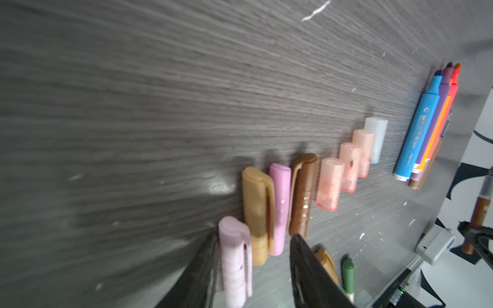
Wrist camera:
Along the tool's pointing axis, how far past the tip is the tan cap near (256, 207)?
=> 0.7 centimeters
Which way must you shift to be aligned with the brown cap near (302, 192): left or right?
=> right
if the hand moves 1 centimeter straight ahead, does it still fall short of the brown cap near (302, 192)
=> yes
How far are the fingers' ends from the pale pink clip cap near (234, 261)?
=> 1.1 centimeters
